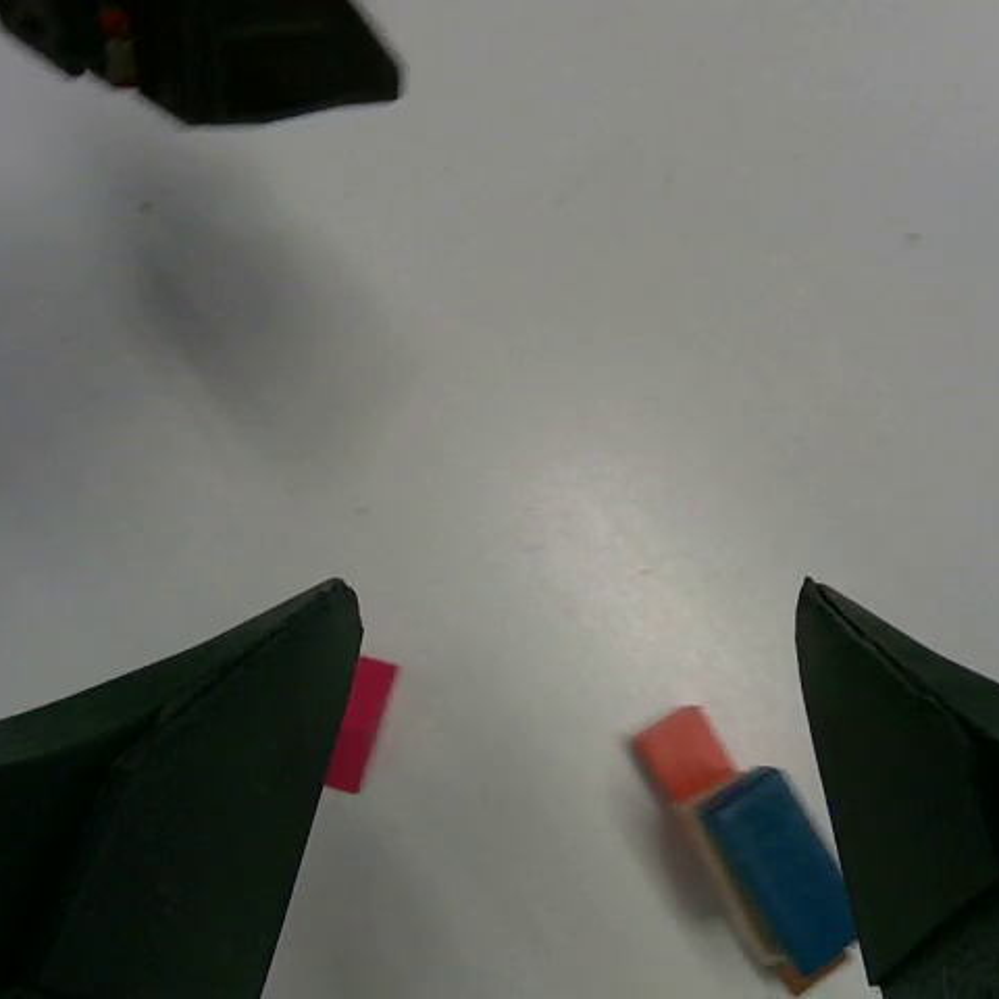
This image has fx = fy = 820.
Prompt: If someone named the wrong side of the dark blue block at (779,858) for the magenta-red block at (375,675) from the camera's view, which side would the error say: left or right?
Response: Right.

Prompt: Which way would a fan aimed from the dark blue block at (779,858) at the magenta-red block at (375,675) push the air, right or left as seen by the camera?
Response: Left.

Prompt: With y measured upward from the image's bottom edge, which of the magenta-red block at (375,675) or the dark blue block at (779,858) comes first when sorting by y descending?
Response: The magenta-red block.

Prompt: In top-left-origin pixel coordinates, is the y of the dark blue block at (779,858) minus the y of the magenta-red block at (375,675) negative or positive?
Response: Positive.

